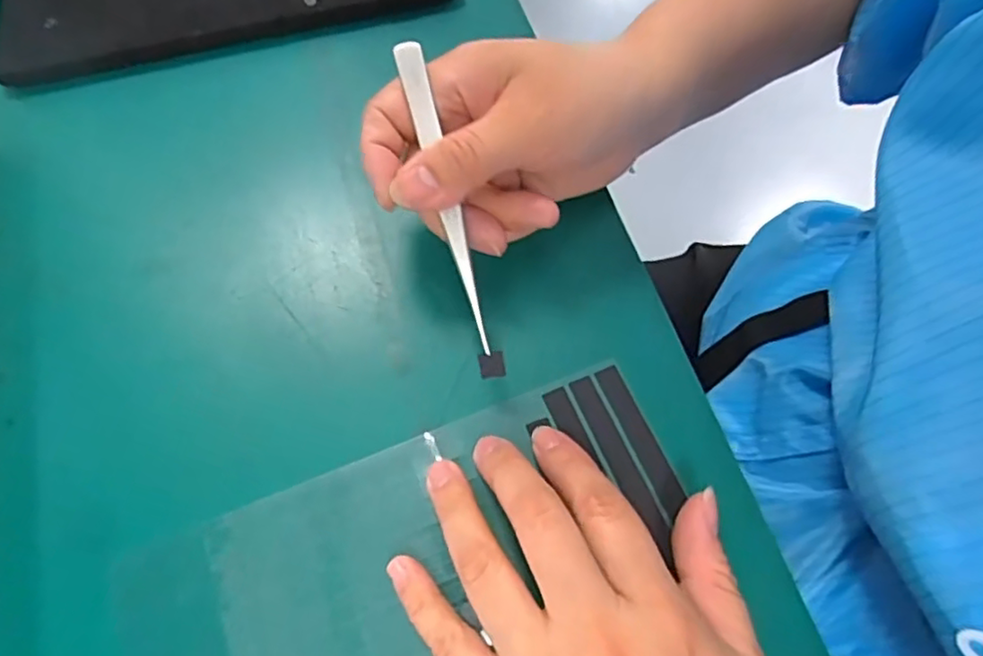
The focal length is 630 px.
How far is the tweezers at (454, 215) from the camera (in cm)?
24.8
